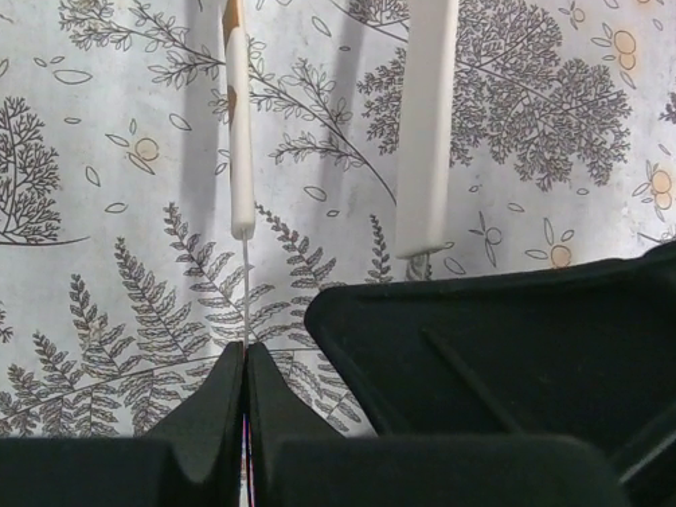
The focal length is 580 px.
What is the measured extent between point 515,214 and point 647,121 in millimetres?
78

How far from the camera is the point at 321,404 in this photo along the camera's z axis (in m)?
0.20

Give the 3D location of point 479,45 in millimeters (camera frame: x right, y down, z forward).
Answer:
(53, -79, 233)

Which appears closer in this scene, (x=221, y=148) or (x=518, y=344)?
(x=518, y=344)

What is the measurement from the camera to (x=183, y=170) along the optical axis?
0.607 ft

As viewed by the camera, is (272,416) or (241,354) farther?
(241,354)

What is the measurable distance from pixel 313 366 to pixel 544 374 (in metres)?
0.09

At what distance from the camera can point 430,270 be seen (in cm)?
21.7

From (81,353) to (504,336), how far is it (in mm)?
122

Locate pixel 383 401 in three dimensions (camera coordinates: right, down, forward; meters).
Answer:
(0.010, 0.034, 0.136)

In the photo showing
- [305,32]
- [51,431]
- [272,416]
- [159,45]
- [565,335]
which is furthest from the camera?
[305,32]

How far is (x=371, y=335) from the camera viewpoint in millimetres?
142

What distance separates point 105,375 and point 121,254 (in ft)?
0.12

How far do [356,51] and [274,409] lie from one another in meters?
0.15

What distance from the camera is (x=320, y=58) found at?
8.13 inches

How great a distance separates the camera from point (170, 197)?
0.599 ft

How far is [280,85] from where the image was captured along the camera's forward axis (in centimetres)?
20.0

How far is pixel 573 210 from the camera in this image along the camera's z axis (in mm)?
245

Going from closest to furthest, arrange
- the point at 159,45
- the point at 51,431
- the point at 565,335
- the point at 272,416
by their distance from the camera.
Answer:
the point at 272,416, the point at 565,335, the point at 51,431, the point at 159,45

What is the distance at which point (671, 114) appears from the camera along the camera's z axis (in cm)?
26.8

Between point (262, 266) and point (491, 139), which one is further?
point (491, 139)

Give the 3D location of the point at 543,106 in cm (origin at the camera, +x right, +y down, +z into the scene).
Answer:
(7.9, -5.7, 24.2)

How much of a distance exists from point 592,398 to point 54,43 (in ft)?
0.57
